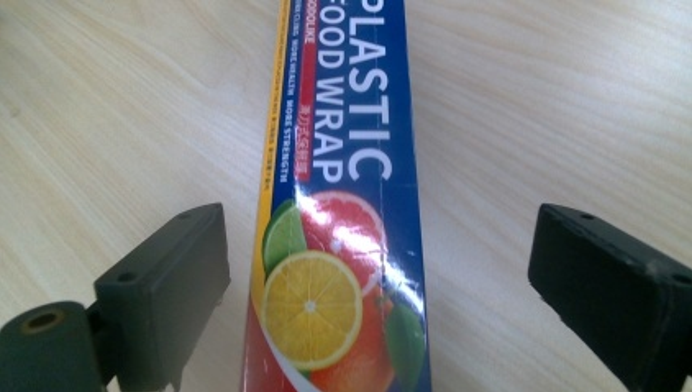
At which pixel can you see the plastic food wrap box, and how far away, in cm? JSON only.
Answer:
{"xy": [348, 214], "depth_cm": 11.0}

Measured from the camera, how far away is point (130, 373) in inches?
2.49

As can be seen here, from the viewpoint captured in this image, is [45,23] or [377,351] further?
[45,23]

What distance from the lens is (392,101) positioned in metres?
0.12

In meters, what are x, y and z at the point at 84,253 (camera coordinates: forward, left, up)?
(0.167, 0.124, -0.027)

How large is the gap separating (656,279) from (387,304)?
6.0 centimetres

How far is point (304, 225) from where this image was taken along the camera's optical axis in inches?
4.30

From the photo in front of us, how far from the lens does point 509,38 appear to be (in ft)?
0.66

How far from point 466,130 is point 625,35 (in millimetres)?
111

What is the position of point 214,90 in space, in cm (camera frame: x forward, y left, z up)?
(19.7, 7.3, 5.8)

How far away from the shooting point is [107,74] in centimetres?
20.6

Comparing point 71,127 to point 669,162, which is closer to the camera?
point 669,162

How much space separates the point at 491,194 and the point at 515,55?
86 millimetres

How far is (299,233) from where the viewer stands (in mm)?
109

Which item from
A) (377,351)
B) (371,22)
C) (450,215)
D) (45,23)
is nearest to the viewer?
(377,351)

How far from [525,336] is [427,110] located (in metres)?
0.11

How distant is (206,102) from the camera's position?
19.5 centimetres

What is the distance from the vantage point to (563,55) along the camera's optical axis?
0.637 feet
